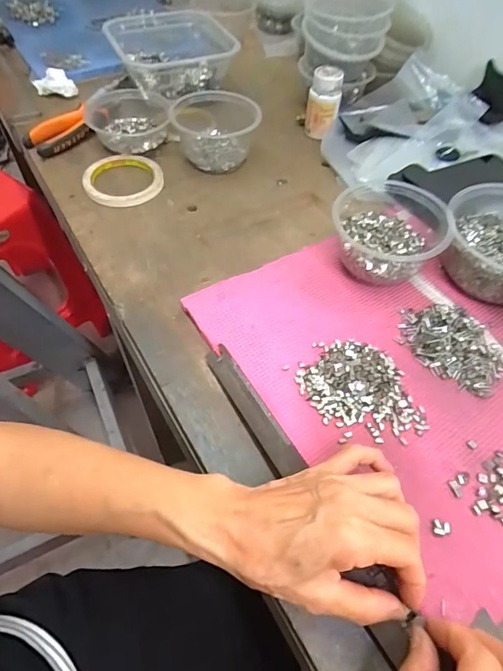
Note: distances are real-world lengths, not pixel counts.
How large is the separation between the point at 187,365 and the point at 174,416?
0.164ft

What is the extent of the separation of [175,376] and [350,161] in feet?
1.27

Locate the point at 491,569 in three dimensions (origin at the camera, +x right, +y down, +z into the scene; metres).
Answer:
(0.167, 0.163, 0.297)

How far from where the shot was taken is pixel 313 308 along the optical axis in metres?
0.43

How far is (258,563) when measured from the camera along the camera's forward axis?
0.804 ft

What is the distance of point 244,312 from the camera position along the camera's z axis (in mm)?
417

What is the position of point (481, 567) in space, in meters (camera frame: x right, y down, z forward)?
(0.160, 0.162, 0.297)

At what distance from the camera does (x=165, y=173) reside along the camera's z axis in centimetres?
56.7

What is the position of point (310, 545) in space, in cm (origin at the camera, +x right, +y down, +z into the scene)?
(3.3, 11.7, 23.8)

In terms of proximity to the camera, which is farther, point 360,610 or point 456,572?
point 456,572

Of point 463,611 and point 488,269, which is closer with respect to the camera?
point 463,611

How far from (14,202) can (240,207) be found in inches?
26.23

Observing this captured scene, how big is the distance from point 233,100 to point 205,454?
1.555 feet

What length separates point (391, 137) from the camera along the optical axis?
0.60m

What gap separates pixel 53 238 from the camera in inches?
38.24

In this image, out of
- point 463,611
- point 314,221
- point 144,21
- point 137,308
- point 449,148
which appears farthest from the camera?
point 144,21

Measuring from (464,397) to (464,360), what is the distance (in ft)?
0.12

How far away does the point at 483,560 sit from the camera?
0.983ft

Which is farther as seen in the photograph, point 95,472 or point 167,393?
point 167,393

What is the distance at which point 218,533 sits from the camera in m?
0.26

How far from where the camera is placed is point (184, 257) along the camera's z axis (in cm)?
47.5

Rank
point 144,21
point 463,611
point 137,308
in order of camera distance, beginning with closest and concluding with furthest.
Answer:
point 463,611, point 137,308, point 144,21

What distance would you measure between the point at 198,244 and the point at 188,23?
1.447 feet
